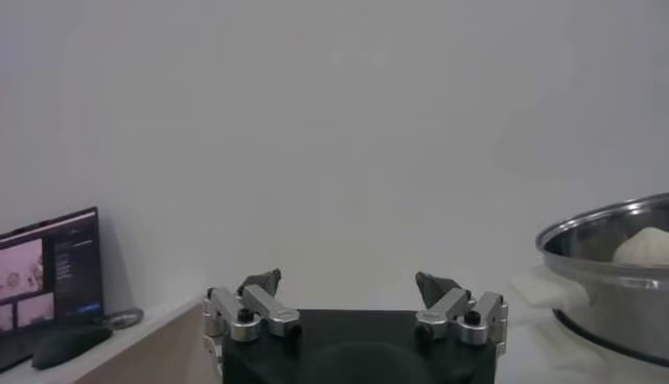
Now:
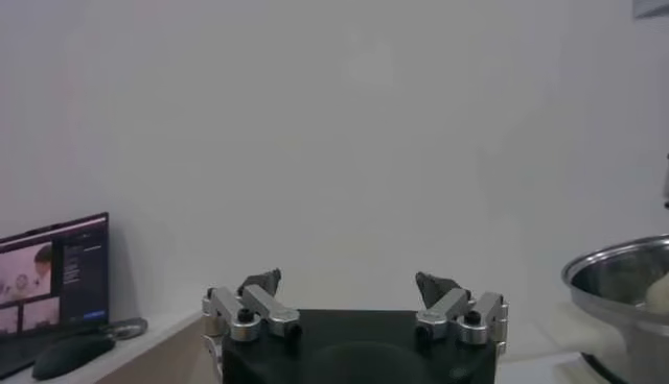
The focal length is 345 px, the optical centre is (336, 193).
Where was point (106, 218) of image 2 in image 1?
[95, 213]
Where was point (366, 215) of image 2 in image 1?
[353, 198]
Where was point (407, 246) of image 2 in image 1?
[393, 226]
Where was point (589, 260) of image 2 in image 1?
[561, 227]
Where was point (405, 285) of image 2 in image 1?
[393, 263]
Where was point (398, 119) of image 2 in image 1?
[381, 102]
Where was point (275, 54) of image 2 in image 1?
[256, 42]
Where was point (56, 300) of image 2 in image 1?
[50, 295]
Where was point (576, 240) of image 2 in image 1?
[554, 212]
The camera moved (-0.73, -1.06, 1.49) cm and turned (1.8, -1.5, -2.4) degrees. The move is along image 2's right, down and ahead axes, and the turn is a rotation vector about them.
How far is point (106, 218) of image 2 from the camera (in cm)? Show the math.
In image 1: (95, 213)
Lens distortion: small
With the camera's turn undone = (95, 213) rotated by (-1.8, 1.5, 2.4) degrees = (107, 214)
Disparity in y = 214 - 218 = -4 px, too small to triangulate
Estimated depth ~ 77.5 cm
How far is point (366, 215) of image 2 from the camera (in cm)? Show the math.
In image 1: (353, 198)
Lens distortion: small
With the camera's turn undone = (353, 198) rotated by (-1.8, 1.5, 2.4) degrees = (362, 210)
Disparity in y = 210 - 215 = -5 px, too small to triangulate
Estimated depth ~ 67.4 cm
